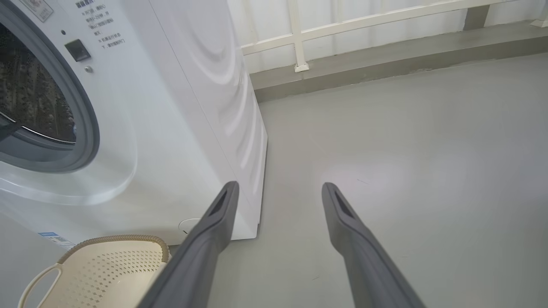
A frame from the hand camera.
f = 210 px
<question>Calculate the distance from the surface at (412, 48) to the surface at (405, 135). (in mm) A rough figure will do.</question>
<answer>557 mm</answer>
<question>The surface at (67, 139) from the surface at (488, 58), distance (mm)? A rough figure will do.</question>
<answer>1431 mm</answer>
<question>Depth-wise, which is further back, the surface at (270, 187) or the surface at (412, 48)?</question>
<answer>The surface at (412, 48)</answer>
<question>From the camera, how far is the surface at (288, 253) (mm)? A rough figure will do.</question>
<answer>439 mm</answer>
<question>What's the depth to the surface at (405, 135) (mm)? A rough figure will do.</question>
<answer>621 mm</answer>
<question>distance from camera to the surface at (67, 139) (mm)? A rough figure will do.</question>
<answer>413 mm</answer>
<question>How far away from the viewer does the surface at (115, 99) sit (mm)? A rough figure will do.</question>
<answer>263 mm</answer>
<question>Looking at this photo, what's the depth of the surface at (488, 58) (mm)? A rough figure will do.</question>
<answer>820 mm</answer>
